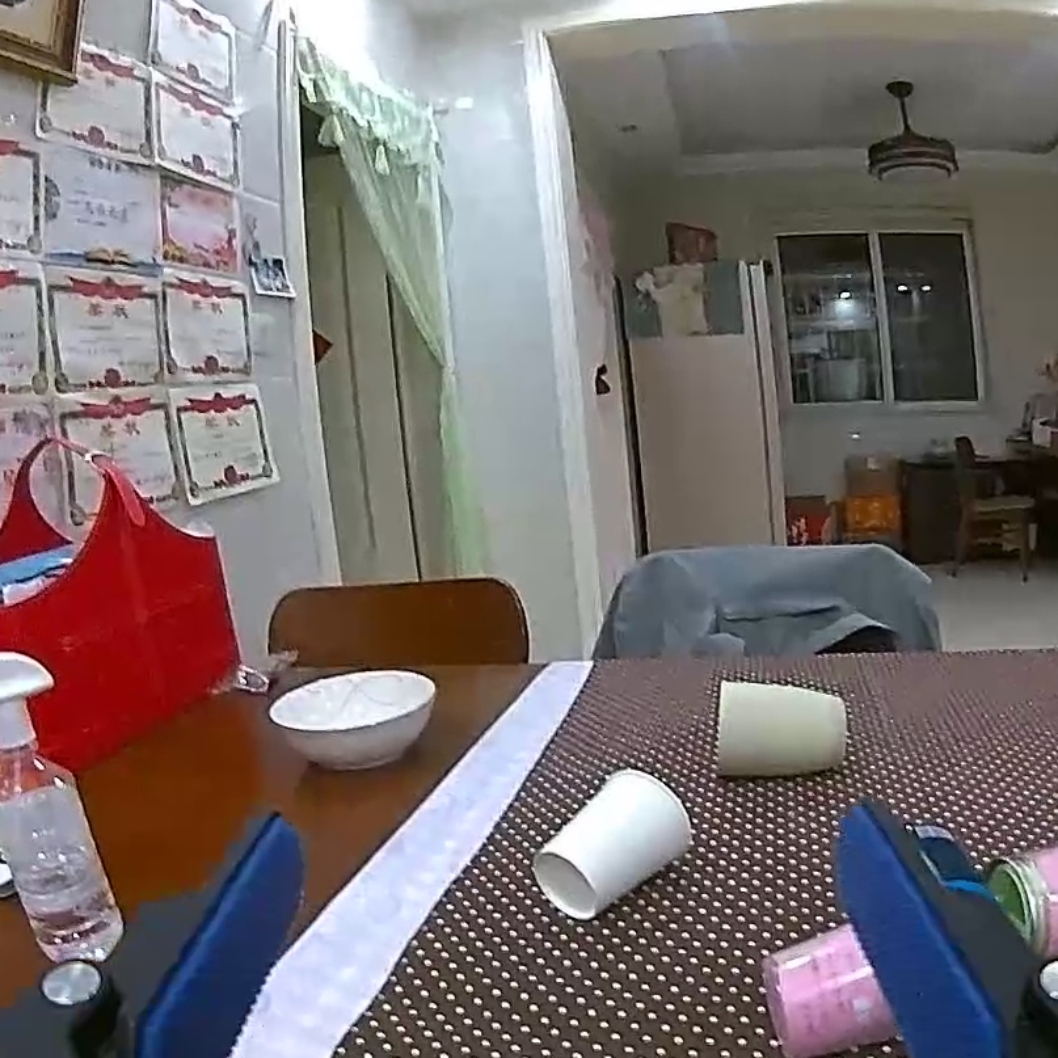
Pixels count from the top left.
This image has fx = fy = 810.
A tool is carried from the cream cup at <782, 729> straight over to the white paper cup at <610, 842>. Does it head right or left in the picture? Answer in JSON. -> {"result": "left"}
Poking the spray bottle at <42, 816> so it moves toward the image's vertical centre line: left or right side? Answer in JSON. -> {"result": "left"}
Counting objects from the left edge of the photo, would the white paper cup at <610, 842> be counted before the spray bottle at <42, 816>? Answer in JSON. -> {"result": "no"}
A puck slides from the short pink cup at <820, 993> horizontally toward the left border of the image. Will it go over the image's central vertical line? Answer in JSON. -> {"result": "yes"}
